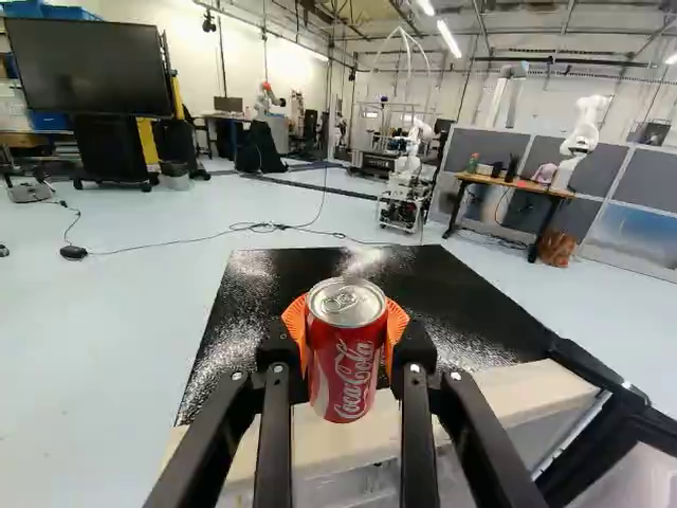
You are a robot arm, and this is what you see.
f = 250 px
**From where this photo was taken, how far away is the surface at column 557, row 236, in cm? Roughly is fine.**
I'd estimate 257 cm.

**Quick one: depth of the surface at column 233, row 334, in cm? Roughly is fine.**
About 34 cm from the camera.

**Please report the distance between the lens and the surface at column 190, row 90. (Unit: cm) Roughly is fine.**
I'd estimate 553 cm.

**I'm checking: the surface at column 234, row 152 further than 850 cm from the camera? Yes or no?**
No

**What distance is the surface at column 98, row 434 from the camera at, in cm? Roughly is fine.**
The surface at column 98, row 434 sits about 83 cm away.

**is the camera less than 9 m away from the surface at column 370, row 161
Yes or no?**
Yes

